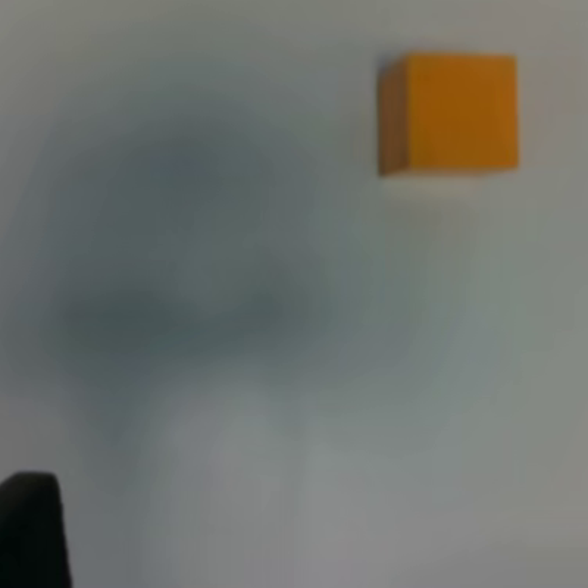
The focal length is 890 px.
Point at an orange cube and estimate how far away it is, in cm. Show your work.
Pixel: (447, 106)
Opposite edges: (380, 114), (516, 111)
Apparent size = sqrt((516 - 380)**2 + (114 - 111)**2) = 136 px
Real size ~ 5.0 cm
Distance = focal length * real size / apparent size = 890 * 5.0 / 136 = 32.7 cm
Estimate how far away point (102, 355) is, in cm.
31.1
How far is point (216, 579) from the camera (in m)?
0.320
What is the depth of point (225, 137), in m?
0.325
